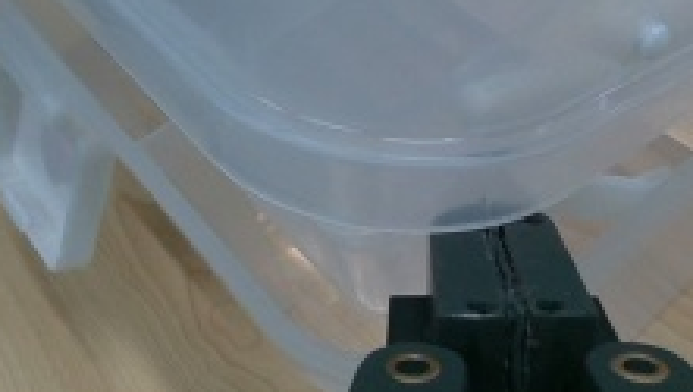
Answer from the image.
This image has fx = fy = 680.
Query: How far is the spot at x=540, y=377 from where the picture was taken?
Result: 8.0 centimetres.
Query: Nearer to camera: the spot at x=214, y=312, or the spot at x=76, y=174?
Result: The spot at x=76, y=174.
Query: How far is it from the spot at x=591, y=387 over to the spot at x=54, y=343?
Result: 23.7 centimetres.
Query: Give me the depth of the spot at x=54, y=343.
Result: 26.3 centimetres.
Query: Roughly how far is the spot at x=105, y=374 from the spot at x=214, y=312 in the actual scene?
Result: 4.3 centimetres.
